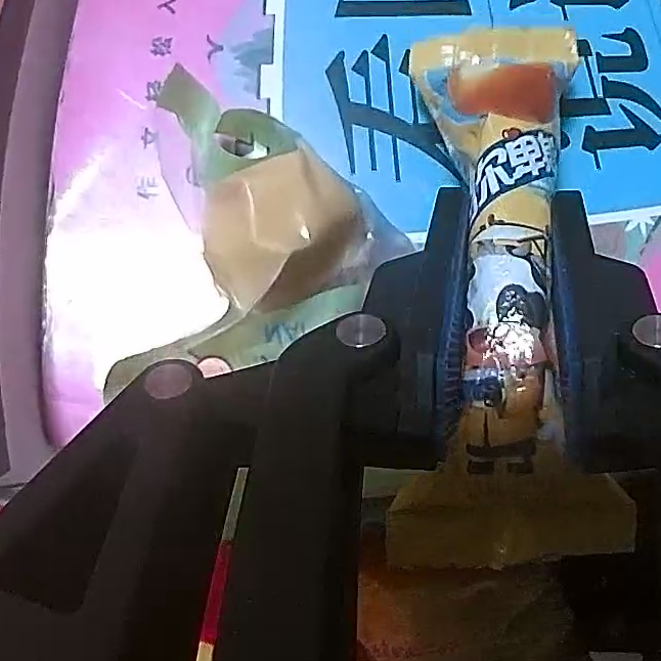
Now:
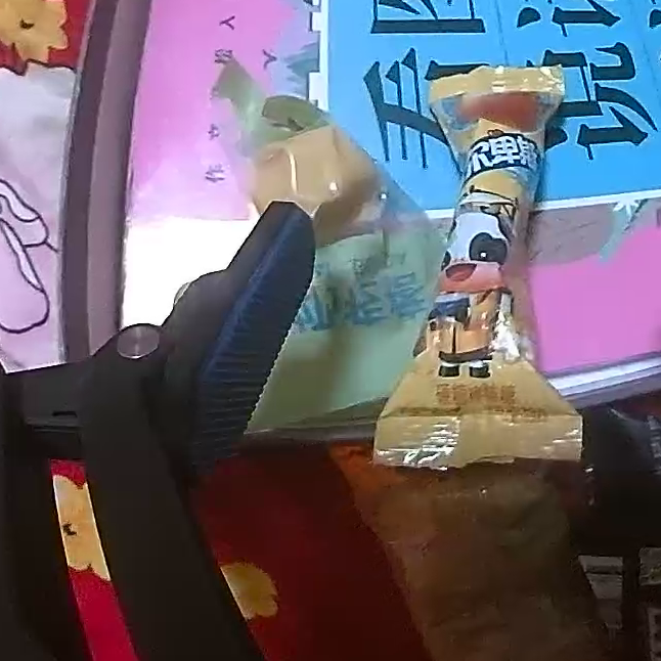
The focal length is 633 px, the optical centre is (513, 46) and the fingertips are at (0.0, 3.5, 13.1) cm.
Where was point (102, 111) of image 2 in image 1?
[17, 110]
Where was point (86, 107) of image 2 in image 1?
out of view
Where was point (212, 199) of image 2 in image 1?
[144, 218]
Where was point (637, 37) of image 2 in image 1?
[650, 21]
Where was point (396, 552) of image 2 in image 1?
[370, 653]
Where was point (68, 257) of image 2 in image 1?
out of view
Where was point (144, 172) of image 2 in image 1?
[67, 183]
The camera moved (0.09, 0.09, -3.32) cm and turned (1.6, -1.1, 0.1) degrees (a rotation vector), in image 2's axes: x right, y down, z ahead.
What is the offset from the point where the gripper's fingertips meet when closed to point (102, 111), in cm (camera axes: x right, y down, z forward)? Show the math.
Match in image 1: (17, 110)
Lens distortion: too large to triangulate
Depth by eye ≈ 14.4 cm
Right of the camera ≈ -11.1 cm
Down from the camera ≈ 1.7 cm
From the fingertips = (right, down, depth) − fingertips = (-11.1, 1.7, 14.4) − (0.0, 3.5, 13.1) = (-11.1, -1.8, 1.3) cm
Is that point where the fingertips would close? no
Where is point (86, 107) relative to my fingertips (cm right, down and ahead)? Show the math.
Match in image 1: out of view, so can't triangulate
Depth by eye ≈ 13.6 cm
Right of the camera ≈ -11.0 cm
Down from the camera ≈ 1.6 cm
From the fingertips = (right, down, depth) − fingertips = (-11.0, 1.6, 13.6) − (0.0, 3.5, 13.1) = (-11.0, -1.9, 0.5) cm
Is that point where the fingertips would close? no
